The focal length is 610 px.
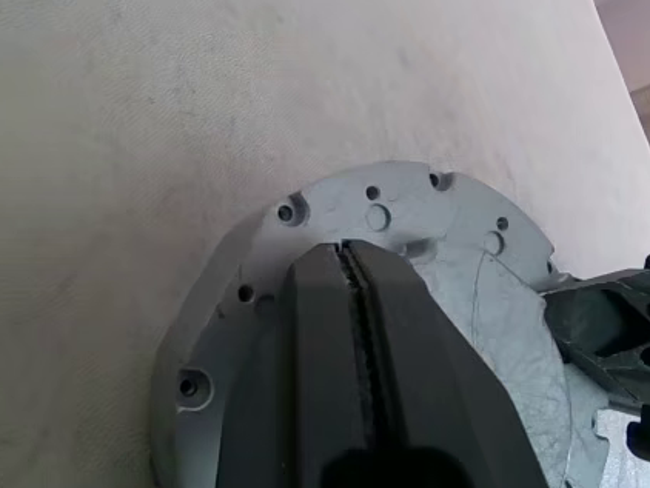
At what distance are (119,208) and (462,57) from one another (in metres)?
0.222

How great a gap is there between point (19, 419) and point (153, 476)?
29 millimetres

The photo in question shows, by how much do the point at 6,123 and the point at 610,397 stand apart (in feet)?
0.491

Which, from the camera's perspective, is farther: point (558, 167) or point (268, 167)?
point (558, 167)

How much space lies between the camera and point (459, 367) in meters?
0.069

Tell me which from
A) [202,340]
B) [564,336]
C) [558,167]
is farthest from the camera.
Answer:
[558,167]

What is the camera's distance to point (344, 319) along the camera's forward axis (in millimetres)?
71

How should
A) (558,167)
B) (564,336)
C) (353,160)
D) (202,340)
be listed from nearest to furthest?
(202,340) → (564,336) → (353,160) → (558,167)

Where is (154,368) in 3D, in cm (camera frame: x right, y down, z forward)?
(-3.5, 2.6, 12.5)

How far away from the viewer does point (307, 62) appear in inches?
7.92

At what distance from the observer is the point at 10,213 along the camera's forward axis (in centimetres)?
11.2

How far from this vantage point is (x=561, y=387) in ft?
0.447

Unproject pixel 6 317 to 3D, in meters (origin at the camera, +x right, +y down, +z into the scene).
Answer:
(-0.058, 0.014, 0.108)

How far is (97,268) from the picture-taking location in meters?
0.123

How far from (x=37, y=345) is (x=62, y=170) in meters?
0.037

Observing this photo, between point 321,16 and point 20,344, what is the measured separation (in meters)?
0.158

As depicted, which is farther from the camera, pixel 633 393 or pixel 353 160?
pixel 353 160

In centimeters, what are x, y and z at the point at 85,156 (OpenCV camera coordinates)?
(-5.2, -1.9, 12.8)

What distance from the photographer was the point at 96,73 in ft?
0.445

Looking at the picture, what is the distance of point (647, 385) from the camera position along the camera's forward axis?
143mm

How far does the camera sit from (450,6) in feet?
1.017

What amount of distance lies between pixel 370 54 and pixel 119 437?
0.172m
